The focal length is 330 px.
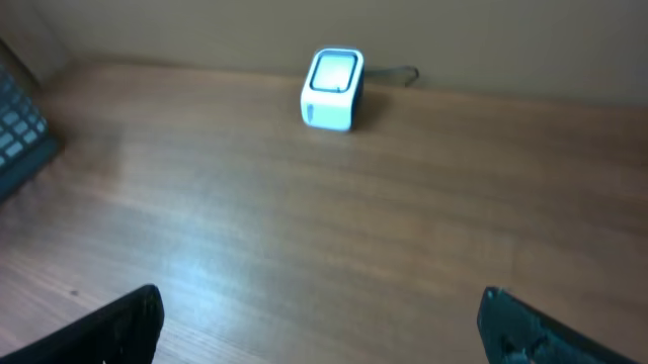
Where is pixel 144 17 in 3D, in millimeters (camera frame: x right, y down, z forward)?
(-398, -370, 734)

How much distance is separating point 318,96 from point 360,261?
0.916 ft

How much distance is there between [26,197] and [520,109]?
0.861m

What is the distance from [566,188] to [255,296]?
1.413 ft

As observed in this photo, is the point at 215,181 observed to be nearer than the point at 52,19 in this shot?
Yes

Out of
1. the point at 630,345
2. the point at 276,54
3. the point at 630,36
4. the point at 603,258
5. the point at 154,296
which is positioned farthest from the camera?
the point at 276,54

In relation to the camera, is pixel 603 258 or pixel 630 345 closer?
pixel 630 345

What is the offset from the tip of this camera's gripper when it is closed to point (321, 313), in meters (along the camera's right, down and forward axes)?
(0.001, 0.117, 0.280)

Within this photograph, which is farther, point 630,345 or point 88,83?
point 88,83

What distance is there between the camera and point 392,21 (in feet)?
1.819

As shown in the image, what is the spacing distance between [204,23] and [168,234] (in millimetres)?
464

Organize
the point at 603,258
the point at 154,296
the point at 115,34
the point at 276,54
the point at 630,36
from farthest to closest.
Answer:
the point at 115,34, the point at 276,54, the point at 630,36, the point at 603,258, the point at 154,296

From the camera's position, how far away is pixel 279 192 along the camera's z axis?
499mm

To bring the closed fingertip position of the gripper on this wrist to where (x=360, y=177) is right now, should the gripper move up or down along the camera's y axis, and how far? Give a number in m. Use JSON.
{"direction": "up", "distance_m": 0.041}

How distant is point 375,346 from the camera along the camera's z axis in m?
0.345

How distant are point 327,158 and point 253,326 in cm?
27.1

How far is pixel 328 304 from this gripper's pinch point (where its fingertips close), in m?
0.306

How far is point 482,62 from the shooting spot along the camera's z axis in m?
0.552

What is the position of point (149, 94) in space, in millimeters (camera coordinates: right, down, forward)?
(-387, -196, 737)

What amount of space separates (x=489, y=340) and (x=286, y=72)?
69.6 cm

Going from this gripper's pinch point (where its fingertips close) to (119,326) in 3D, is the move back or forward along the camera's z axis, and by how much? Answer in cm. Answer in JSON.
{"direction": "back", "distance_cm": 2.0}

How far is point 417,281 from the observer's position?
15.11 inches

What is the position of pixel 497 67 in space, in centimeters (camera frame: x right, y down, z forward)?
(29.8, -19.3, 55.0)

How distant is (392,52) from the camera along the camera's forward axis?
1.950ft

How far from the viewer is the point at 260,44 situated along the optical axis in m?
0.683

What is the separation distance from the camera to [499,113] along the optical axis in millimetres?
543

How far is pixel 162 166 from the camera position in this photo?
57.3 cm
